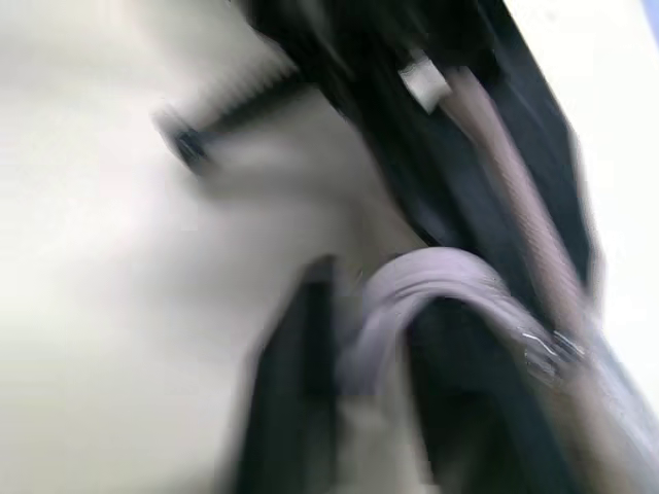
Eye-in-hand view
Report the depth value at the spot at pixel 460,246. 7.4 centimeters
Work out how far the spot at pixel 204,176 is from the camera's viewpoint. 12.8 centimeters
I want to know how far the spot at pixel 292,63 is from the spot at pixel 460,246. 6.7 centimeters
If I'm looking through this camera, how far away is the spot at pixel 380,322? 7.0 centimeters
